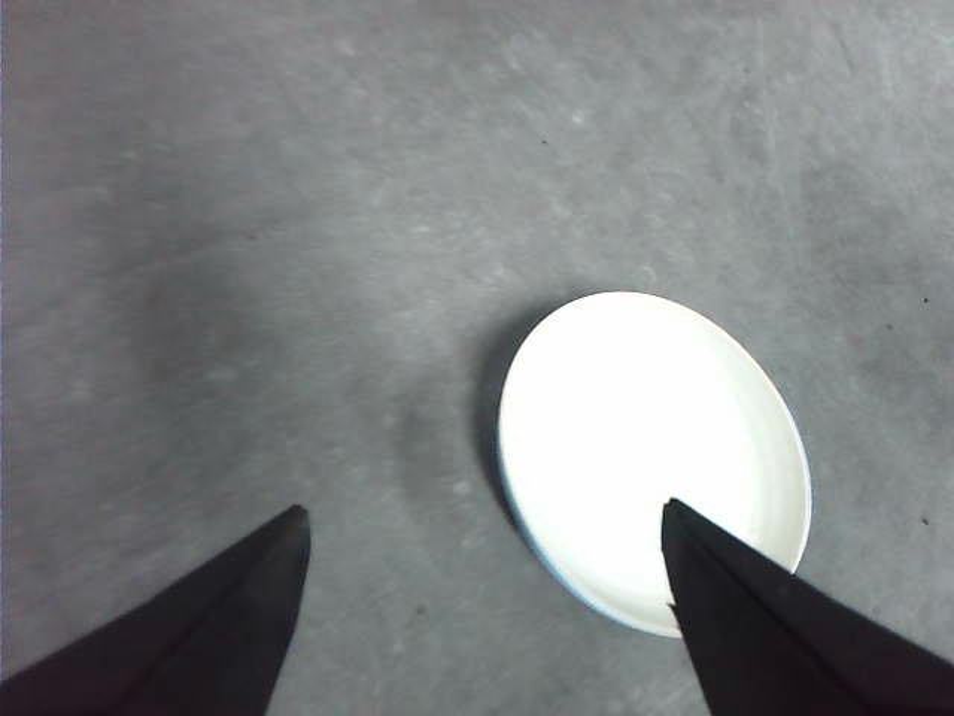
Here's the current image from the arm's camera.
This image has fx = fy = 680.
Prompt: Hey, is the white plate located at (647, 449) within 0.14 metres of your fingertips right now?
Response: No

